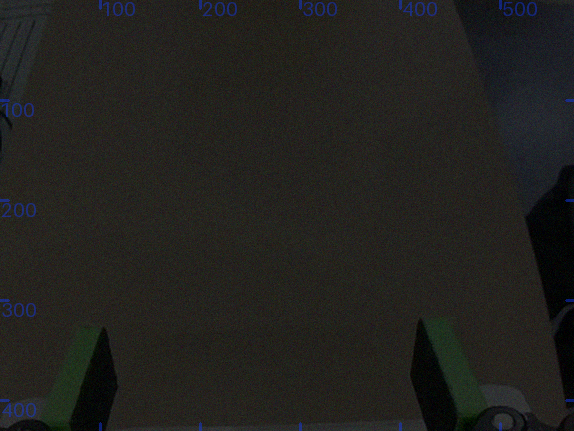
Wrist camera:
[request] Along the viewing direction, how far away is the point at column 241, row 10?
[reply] 754mm or so.
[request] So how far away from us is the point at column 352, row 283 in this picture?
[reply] 553mm, roughly.
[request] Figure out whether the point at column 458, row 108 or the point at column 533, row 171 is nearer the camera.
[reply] Closer: the point at column 458, row 108
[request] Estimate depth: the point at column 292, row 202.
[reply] Maybe 598mm.
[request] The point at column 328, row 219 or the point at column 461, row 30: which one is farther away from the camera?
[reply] The point at column 461, row 30, it's more distant.
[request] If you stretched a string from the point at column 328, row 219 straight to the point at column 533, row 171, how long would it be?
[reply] approx 1382mm
